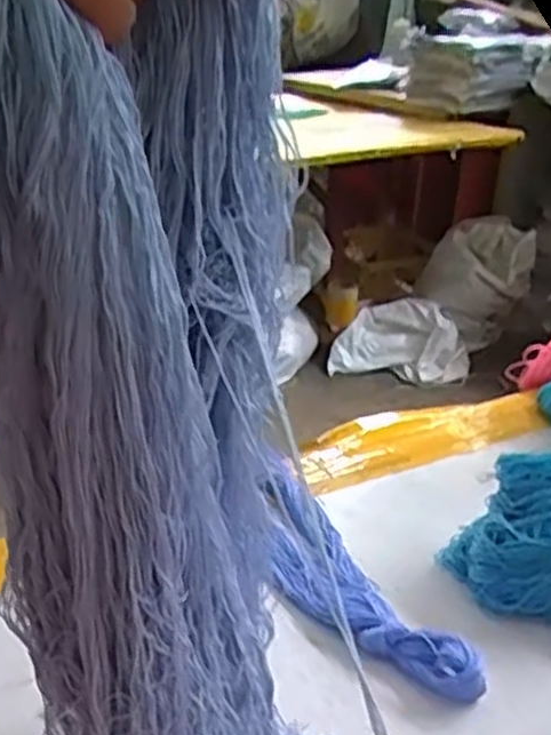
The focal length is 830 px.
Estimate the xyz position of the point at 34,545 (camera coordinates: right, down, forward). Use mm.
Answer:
(-115, 85, 379)

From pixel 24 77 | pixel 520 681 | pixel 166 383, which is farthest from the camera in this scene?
pixel 520 681

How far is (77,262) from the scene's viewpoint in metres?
0.320

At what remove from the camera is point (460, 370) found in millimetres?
2767

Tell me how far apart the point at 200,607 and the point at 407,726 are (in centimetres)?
24.8

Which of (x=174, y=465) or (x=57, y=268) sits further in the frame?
(x=174, y=465)

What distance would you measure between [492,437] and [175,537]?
0.648 m

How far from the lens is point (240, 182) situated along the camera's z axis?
377 mm

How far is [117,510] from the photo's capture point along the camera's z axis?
35.2 cm

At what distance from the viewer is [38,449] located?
35.5cm

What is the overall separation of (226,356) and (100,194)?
109mm

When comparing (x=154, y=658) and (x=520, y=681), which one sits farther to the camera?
(x=520, y=681)

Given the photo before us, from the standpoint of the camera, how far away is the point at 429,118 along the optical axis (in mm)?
2865

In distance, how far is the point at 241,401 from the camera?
1.346 ft

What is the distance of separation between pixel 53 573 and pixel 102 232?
168 mm

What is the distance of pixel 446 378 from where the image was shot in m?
2.730

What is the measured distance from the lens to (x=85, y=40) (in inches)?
11.81

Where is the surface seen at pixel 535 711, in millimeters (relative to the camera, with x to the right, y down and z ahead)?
(180, 241, 577)

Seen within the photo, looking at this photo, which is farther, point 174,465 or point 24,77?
point 174,465

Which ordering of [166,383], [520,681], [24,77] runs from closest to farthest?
[24,77] < [166,383] < [520,681]

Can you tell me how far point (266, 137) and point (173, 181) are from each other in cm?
4.4

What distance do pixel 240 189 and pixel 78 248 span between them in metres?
0.090

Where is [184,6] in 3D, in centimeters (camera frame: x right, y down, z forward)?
(-3.9, -14.1, 35.7)
